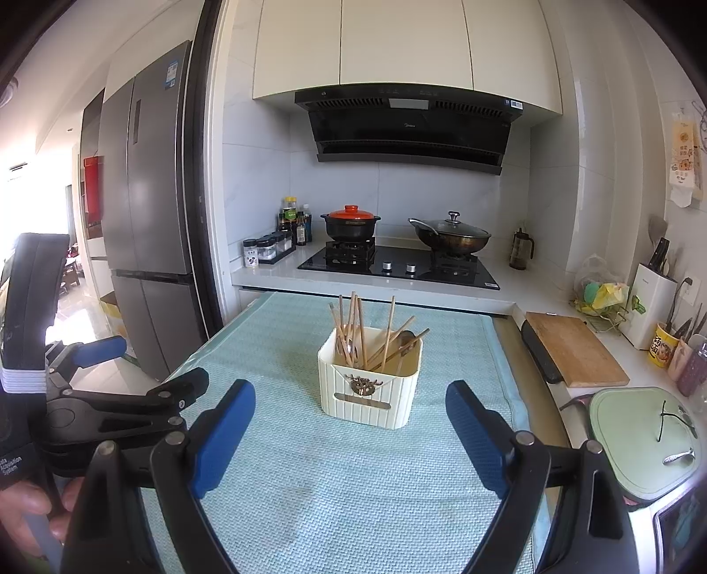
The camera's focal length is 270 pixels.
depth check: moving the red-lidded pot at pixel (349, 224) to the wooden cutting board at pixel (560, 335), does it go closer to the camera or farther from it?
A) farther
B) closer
B
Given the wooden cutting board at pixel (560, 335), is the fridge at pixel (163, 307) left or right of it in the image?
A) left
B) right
A
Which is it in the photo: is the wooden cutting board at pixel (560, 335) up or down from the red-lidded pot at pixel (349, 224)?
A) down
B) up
A
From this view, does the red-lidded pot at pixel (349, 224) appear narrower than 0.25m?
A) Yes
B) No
A
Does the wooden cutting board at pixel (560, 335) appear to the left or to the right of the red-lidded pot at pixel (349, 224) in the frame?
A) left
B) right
B
